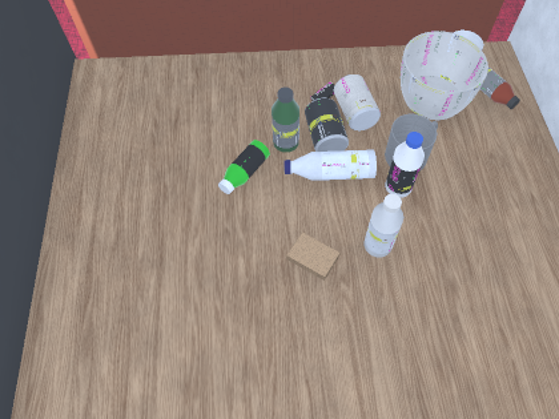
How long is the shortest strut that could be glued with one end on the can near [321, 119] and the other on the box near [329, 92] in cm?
~3.7 centimeters
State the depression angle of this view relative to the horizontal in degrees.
~60°
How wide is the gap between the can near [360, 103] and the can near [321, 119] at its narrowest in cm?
~1.1 centimeters
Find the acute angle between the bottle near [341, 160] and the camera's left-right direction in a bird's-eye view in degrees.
~2°
